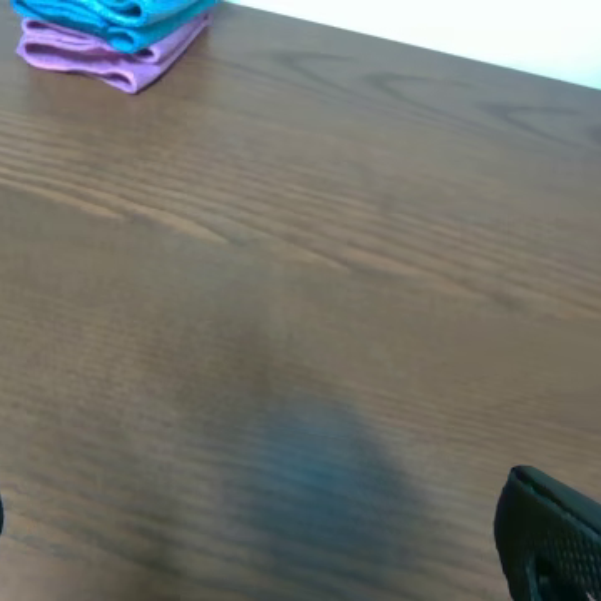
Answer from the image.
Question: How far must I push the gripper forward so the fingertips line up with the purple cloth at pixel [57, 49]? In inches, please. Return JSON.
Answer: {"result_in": 14.9}

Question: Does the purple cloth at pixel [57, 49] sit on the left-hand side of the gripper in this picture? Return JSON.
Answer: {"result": true}

